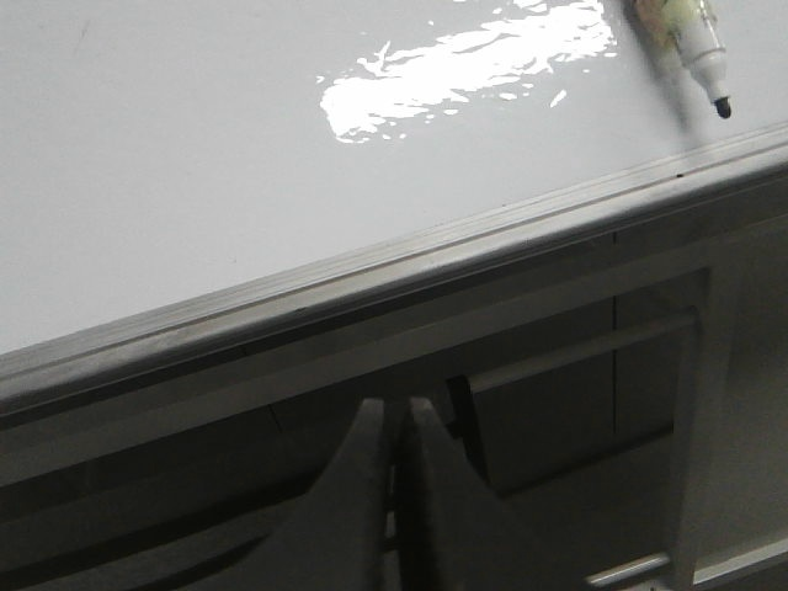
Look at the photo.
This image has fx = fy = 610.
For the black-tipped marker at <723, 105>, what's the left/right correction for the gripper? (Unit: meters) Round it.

0.14 right

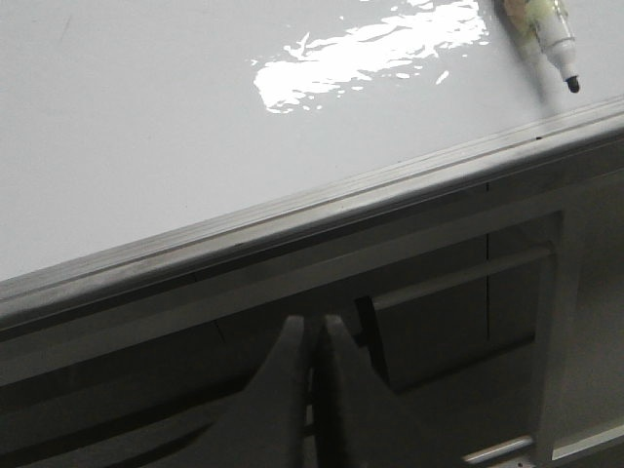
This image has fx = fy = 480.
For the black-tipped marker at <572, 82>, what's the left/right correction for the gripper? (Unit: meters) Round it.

0.13 right

